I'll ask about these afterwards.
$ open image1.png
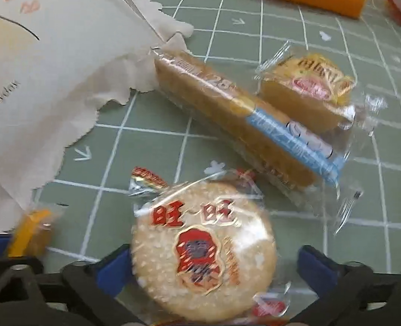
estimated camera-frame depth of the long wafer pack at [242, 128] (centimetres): 16.9
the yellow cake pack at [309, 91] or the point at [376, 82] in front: yellow cake pack at [309, 91]
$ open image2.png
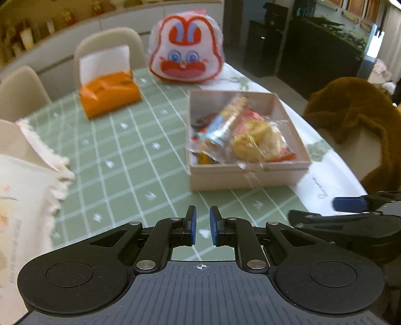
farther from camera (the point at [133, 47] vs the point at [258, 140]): point at [133, 47]
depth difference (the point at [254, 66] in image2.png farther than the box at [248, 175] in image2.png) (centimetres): 175.1
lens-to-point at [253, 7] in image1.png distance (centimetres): 30.5
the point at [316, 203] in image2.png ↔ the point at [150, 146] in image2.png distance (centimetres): 34.2
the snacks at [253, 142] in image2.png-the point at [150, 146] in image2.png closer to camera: snacks at [253, 142] in image2.png
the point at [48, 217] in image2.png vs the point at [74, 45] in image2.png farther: point at [74, 45] in image2.png
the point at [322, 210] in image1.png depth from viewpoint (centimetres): 16.9
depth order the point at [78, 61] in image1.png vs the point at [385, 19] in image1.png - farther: point at [385, 19] in image1.png
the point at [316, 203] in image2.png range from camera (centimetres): 29.3
